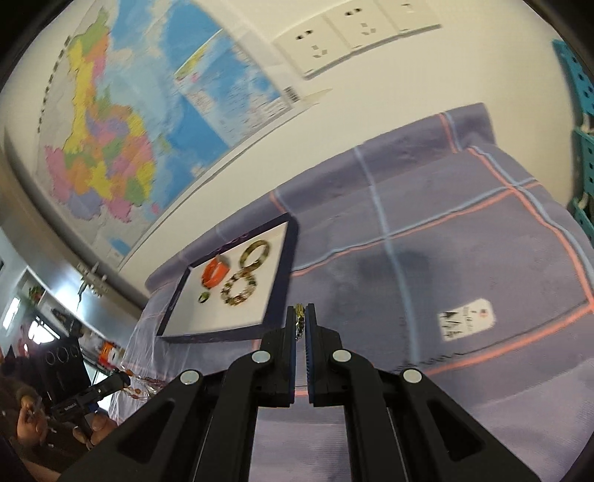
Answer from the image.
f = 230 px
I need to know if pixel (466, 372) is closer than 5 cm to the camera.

nope

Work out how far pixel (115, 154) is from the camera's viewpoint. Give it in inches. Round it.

approximately 14 in

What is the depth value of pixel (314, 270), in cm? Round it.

approximately 27 cm

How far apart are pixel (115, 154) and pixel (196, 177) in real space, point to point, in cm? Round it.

approximately 24 cm

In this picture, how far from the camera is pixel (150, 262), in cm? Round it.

approximately 65 cm

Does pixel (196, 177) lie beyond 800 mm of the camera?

nope

